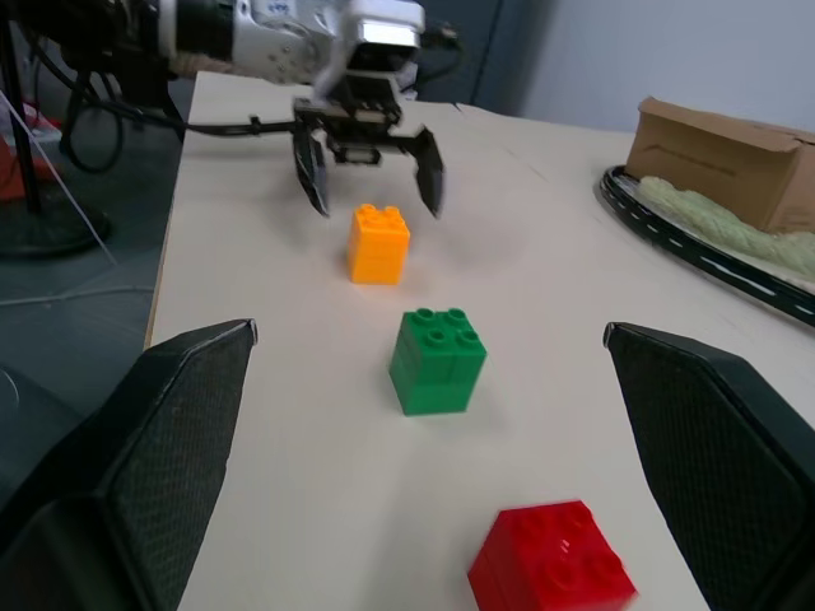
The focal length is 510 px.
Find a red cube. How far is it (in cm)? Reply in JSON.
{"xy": [548, 559], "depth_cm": 13.4}
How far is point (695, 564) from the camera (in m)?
0.071
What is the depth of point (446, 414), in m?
0.223
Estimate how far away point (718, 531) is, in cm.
6.6
